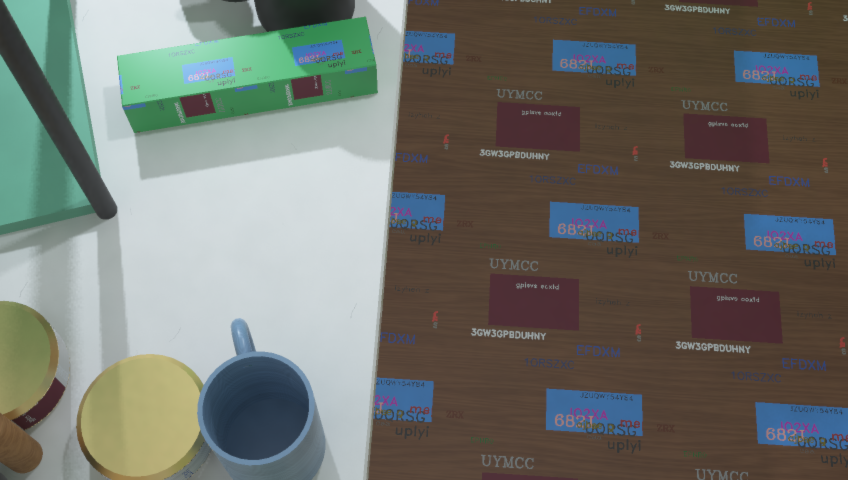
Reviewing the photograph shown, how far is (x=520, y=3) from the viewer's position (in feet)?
5.896

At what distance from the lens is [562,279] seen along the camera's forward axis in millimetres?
1600

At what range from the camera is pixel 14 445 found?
67.3 centimetres

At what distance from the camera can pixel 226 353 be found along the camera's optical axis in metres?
0.752

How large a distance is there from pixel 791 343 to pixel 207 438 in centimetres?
113.6

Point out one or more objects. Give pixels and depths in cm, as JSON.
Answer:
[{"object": "mug", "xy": [261, 415], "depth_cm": 73.1}, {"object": "can", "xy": [143, 420], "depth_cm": 69.7}]

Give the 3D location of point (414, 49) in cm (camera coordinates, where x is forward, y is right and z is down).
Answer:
(175.8, -1.5, -30.4)

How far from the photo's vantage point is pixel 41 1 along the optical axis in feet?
2.793

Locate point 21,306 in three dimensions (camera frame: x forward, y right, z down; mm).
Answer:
(728, -266, 44)

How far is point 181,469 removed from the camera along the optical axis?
2.261 ft

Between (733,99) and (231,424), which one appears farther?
(733,99)

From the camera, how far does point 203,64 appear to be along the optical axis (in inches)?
31.48

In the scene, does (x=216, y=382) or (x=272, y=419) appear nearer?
(x=216, y=382)

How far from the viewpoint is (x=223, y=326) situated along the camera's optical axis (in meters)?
0.760

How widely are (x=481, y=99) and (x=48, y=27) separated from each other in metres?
0.959

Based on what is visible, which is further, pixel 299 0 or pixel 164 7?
pixel 164 7

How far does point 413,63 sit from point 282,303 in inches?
40.76

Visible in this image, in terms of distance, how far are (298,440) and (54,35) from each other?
0.400 metres
